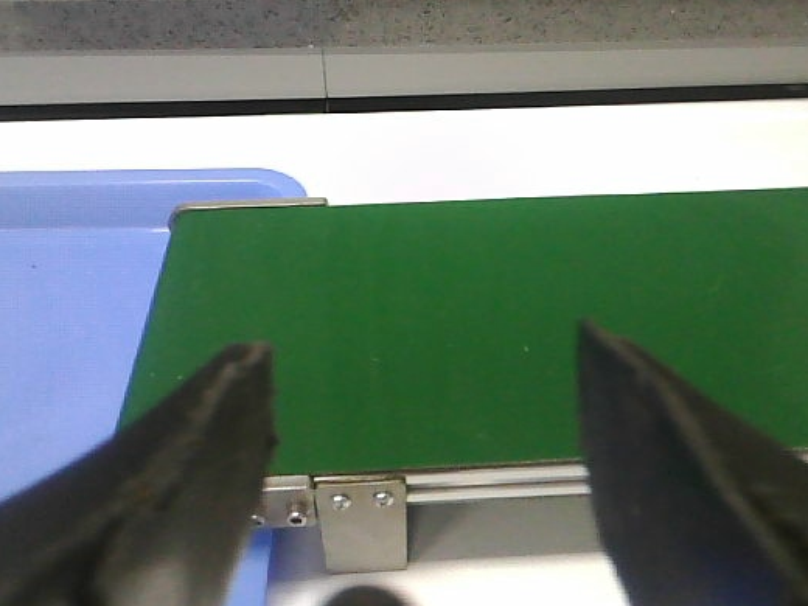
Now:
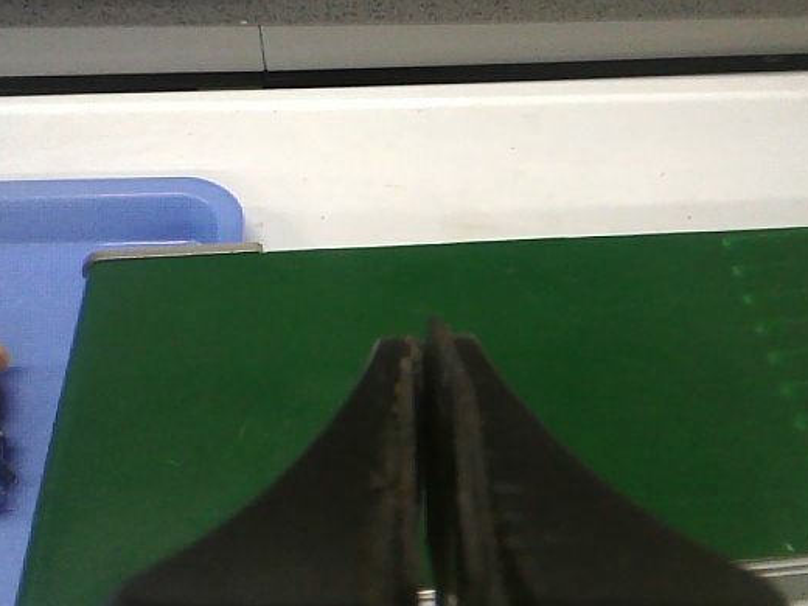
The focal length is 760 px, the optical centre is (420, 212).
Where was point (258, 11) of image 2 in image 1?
[324, 36]
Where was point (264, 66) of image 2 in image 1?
[326, 92]
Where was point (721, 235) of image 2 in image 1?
[753, 193]
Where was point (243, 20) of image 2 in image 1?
[310, 45]
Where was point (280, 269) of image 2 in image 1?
[345, 216]
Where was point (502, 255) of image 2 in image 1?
[548, 207]
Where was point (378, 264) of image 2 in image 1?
[434, 214]
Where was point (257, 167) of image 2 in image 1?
[318, 171]
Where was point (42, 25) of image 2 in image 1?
[136, 49]
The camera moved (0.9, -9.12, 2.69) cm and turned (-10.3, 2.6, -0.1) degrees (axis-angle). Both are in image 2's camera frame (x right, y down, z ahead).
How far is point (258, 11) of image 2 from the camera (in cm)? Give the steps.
Match in image 1: (324, 36)
Lens distortion: small
With the camera's turn undone = (324, 36) rotated by (10.3, -2.6, 0.1) degrees = (282, -118)
Parallax in y = -118 - 11 = -129 px
Pixels from centre = -118 - 212 = -330 px
Depth = (focal length * move down - pixels from centre * move ahead) / parallax = (760 * (-9.12) - (-330) * 2.69) / (-129) = (-6931.2 - (-887.7)) / (-129) = -6043.5 / (-129) = 46.8 cm
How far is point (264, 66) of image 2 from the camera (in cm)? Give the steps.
Match in image 1: (326, 92)
Lens distortion: small
With the camera's turn undone = (326, 92) rotated by (10.3, -2.6, 0.1) degrees = (286, -55)
Parallax in y = -55 - 66 = -121 px
Pixels from centre = -55 - 212 = -267 px
Depth = (focal length * move down - pixels from centre * move ahead) / parallax = (760 * (-9.12) - (-267) * 2.69) / (-121) = (-6931.2 - (-718.23)) / (-121) = -6212.97 / (-121) = 51.3 cm
